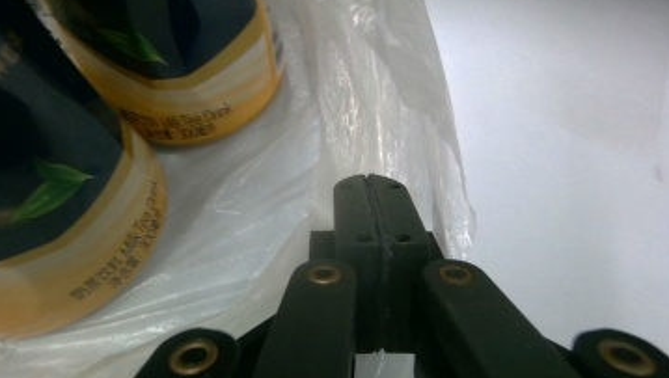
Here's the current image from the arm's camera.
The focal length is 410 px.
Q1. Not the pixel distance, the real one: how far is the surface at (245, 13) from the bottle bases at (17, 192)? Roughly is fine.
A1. Best guess: 6 cm.

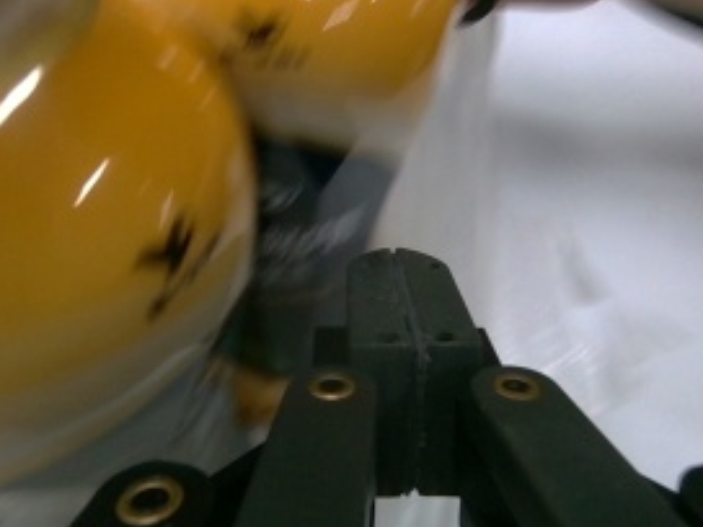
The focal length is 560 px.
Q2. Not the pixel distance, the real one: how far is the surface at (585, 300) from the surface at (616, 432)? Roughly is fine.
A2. Best guess: 5 cm.

